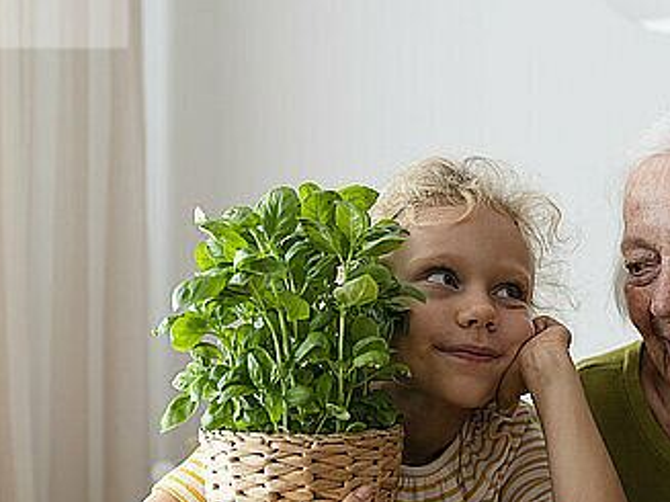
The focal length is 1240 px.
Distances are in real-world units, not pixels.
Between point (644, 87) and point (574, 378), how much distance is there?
5.58ft

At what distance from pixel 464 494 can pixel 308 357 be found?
0.37 metres

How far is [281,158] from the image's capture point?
3.09 m

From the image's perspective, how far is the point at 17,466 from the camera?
2.47 metres

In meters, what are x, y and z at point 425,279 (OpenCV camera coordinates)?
(0.09, 0.03, 1.19)

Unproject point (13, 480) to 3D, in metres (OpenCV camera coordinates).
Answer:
(-0.63, 0.45, 2.47)

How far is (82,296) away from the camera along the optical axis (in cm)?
273

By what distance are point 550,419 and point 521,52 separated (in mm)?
1817

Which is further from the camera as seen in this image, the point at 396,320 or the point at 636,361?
the point at 636,361

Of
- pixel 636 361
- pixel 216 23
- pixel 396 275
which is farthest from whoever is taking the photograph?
pixel 216 23

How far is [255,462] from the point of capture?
3.17ft

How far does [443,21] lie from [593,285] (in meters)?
0.72

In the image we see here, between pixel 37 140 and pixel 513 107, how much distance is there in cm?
106

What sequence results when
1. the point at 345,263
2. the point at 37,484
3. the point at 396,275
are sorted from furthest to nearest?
the point at 37,484, the point at 396,275, the point at 345,263

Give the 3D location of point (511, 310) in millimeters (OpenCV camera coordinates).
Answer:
(174, 59, 1217)

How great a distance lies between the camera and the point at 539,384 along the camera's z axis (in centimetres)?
118

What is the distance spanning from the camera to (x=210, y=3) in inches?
124

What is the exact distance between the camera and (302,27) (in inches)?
121

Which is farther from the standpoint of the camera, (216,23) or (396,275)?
(216,23)

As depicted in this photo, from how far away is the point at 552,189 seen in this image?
2820mm

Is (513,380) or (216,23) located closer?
(513,380)

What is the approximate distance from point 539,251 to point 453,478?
1.05ft

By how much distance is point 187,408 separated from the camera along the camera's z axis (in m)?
0.99
